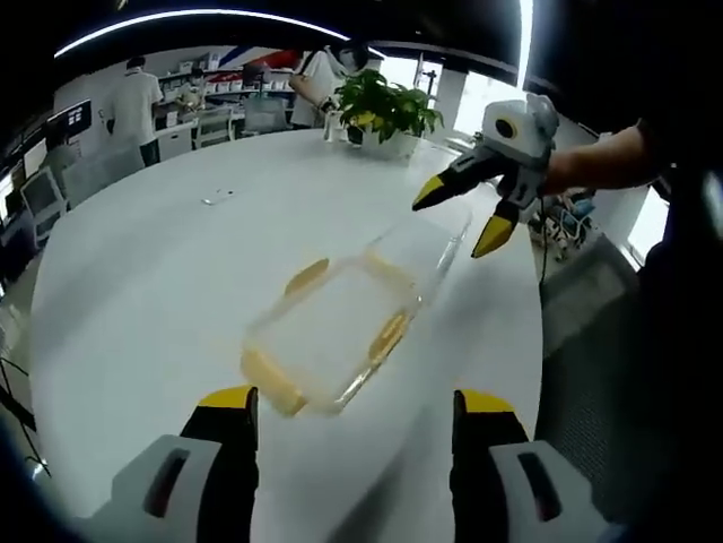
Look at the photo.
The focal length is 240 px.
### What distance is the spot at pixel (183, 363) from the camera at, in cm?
16.1 centimeters, roughly.

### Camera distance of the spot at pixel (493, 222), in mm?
Close to 198 millimeters.

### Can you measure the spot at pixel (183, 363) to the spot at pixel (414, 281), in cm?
Around 27.3 centimeters.

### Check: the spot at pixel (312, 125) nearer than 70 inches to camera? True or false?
true

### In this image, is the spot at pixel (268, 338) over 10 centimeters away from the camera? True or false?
true

